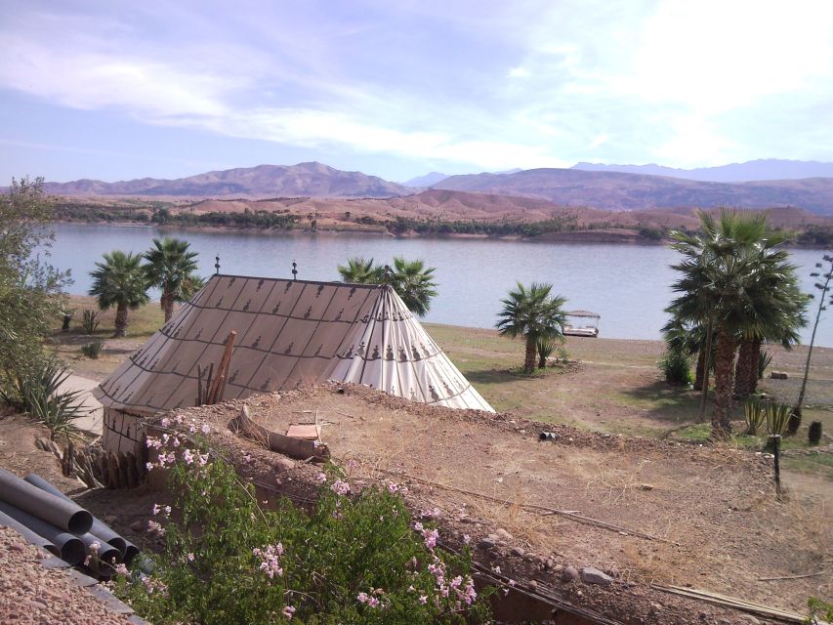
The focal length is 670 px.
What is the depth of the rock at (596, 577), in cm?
498.8
